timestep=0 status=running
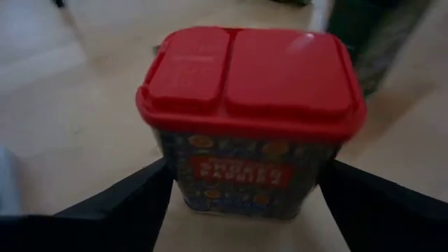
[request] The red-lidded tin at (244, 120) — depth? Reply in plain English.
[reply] 62 millimeters from the camera.
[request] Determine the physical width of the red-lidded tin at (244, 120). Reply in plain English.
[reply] 60 millimeters
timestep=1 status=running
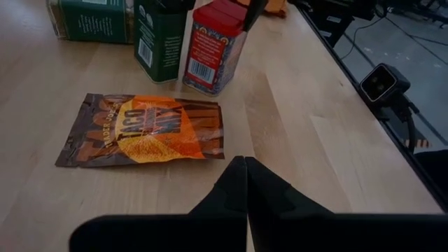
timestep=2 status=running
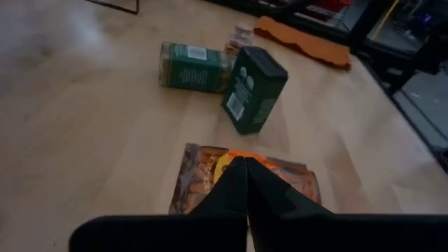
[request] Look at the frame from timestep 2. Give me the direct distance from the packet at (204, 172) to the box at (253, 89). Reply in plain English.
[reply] I get 95 millimeters.
